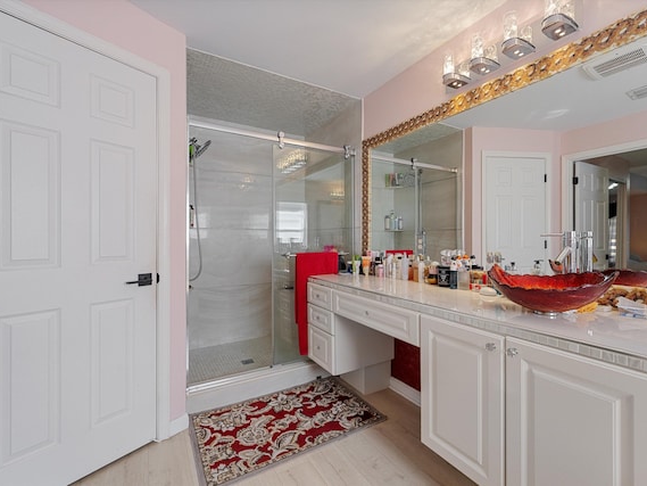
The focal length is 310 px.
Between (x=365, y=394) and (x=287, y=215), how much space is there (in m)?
1.52

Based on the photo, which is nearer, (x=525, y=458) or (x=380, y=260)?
(x=525, y=458)

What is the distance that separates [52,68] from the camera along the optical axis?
4.70 ft

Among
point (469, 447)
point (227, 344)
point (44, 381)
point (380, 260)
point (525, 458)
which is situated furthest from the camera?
point (227, 344)

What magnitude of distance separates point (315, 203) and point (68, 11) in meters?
1.84

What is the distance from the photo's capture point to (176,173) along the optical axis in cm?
190

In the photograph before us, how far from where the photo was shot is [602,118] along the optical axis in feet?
4.15

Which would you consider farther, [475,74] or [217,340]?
[217,340]

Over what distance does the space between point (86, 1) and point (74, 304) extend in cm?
144

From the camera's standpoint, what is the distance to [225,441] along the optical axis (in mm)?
1780

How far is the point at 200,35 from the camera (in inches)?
76.0

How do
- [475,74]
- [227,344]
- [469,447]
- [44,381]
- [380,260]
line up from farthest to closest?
[227,344] > [380,260] > [475,74] > [44,381] > [469,447]

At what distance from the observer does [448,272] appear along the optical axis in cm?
183

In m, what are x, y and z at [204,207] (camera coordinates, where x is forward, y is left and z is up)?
(3.08, 1.15, 0.34)

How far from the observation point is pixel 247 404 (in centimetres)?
218

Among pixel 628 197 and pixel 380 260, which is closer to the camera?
pixel 628 197

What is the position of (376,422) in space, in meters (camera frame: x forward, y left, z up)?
(1.93, -0.33, -1.11)

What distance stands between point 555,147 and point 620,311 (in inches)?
29.2

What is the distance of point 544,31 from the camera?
4.40ft

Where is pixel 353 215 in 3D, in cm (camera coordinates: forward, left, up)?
(277, -27, 24)

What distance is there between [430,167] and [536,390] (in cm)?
144

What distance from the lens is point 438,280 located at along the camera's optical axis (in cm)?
189

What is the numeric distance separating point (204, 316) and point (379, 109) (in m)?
2.48
